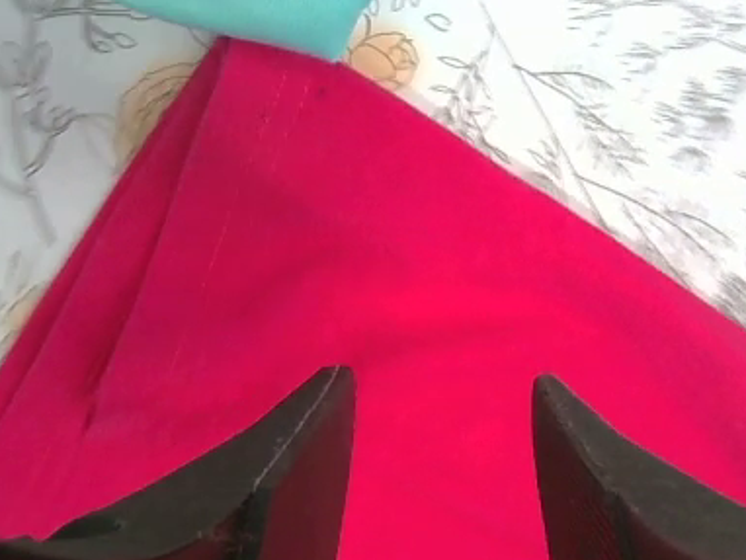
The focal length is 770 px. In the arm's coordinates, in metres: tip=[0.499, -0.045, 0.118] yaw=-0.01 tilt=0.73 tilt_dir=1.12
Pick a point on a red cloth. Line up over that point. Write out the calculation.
Red cloth: at (295, 229)
Where the gripper would land: (335, 290)
Gap right in the picture ≈ -0.011 m
Gap up in the picture ≈ 0.020 m
Picture right, in the arm's axes = (cos(yaw), sin(yaw)) = (cos(-0.01), sin(-0.01)) = (1.000, -0.010)
Picture up, in the arm's axes = (-sin(yaw), cos(yaw)) = (0.010, 1.000)
Move = gap right × picture right + gap up × picture up = -0.011 × (1.000, -0.010) + 0.020 × (0.010, 1.000) = (-0.011, 0.020) m
New position = tip + move = (0.499, -0.045) + (-0.011, 0.020) = (0.488, -0.025) m
Distance to move = √((-0.011)² + 0.020²) = 0.023 m
Lined up to begin with (within 0.02 m)? 0.023 ≥ 0.02, so no
